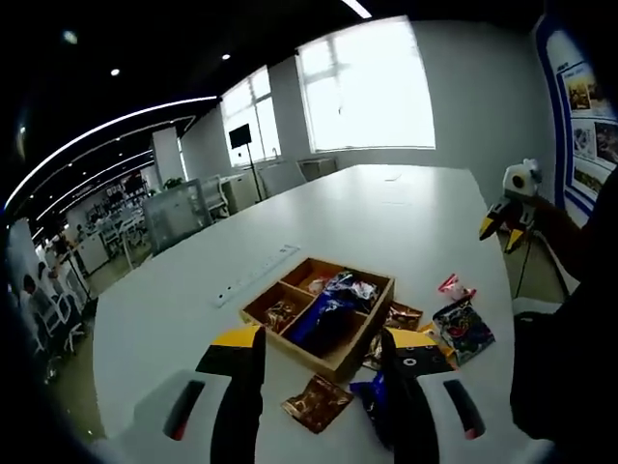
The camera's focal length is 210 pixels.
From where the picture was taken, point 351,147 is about 97 inches away.
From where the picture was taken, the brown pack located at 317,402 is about 8 inches away.
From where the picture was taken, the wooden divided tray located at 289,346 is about 10 inches away.
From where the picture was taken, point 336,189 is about 45 inches away.
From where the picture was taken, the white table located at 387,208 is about 30 inches away.
